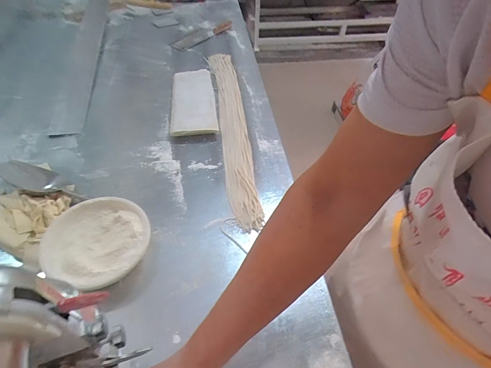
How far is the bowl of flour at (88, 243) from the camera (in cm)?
60.6
